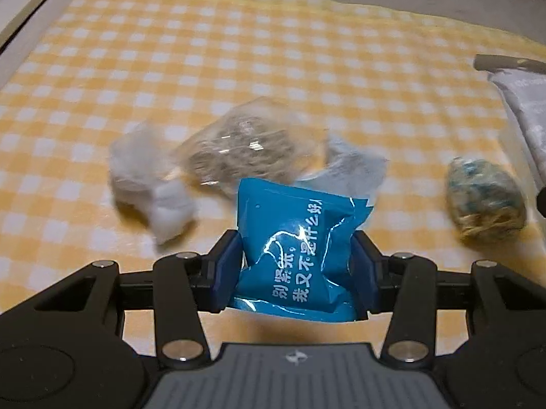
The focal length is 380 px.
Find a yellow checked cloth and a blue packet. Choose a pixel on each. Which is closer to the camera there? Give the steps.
Yellow checked cloth: at (167, 52), depth ≈ 41.6 cm
Blue packet: at (297, 232), depth ≈ 14.8 cm
Depths: 14.8 < 41.6
Closer: blue packet
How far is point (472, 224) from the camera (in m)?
0.297
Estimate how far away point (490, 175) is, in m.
0.318
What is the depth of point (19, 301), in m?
0.194
